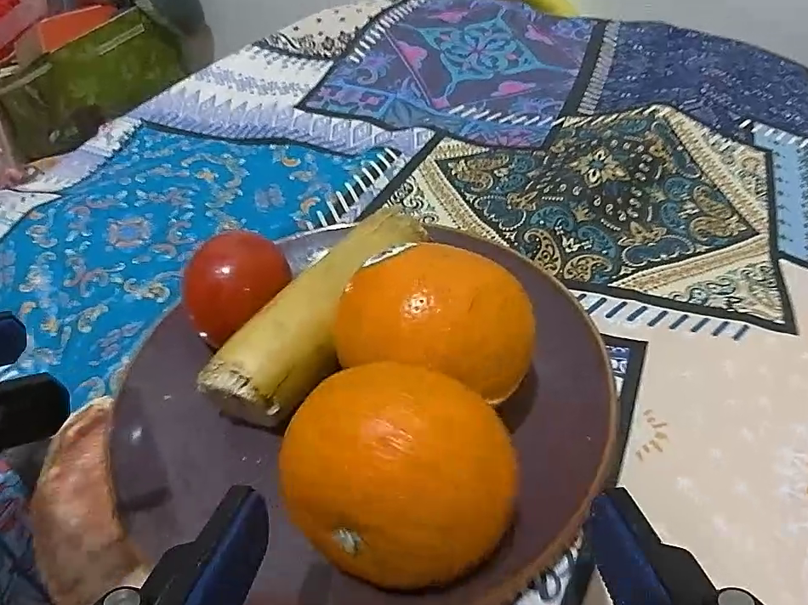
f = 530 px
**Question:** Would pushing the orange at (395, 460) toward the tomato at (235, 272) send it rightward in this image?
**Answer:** no

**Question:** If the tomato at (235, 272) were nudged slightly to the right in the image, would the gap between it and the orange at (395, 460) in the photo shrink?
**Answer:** yes

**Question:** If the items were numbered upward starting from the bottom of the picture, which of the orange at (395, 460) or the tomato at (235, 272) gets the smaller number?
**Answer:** the orange

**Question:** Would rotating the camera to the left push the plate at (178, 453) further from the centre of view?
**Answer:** no

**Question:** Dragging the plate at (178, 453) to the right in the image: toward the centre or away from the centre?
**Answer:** toward the centre

